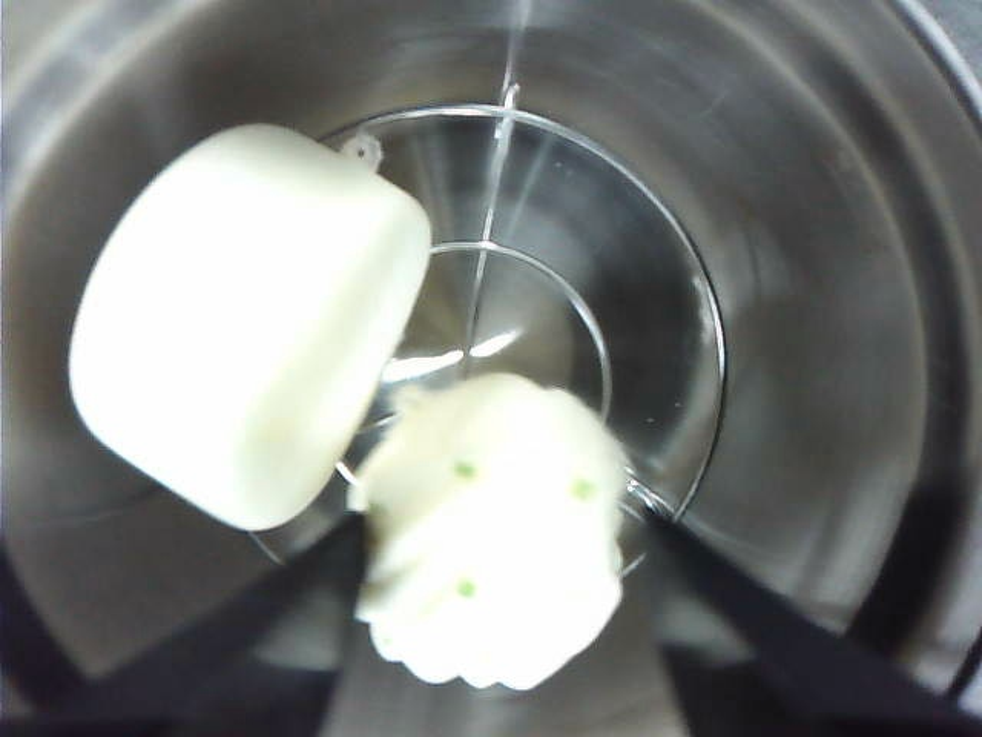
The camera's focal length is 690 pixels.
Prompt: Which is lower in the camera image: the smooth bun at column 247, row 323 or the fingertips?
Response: the fingertips

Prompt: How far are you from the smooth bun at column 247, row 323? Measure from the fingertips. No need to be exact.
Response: 6 centimeters

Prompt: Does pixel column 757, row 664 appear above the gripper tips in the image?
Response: no

